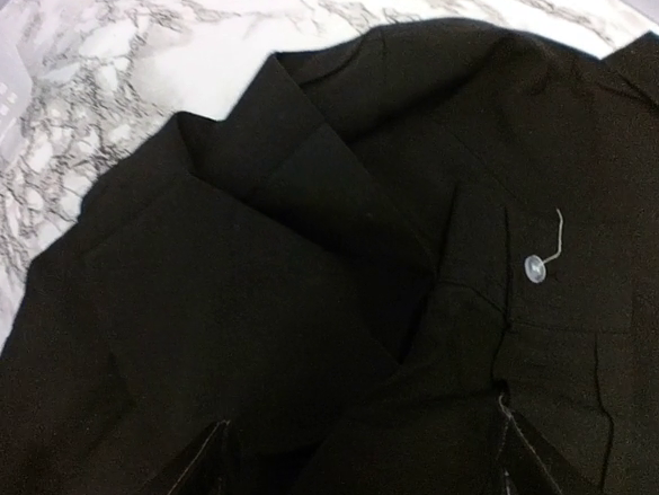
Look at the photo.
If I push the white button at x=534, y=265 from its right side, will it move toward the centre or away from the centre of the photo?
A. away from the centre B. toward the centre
B
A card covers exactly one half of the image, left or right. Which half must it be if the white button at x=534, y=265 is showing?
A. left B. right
A
